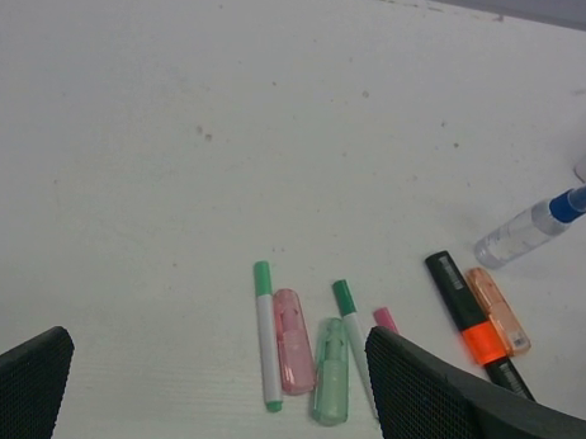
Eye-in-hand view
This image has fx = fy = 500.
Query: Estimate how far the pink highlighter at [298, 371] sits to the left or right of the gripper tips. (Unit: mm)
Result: right by 55 mm
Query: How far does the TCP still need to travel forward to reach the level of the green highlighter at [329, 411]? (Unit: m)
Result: 0.096 m
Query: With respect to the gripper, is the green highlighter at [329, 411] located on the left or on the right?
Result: right
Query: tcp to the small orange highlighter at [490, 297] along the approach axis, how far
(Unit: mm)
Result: 201 mm
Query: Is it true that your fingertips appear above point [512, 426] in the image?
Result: yes
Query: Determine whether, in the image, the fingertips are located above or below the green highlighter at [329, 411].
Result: above
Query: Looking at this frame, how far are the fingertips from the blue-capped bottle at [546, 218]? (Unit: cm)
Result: 35.9 cm
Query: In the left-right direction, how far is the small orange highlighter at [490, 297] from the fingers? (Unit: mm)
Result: right by 235 mm
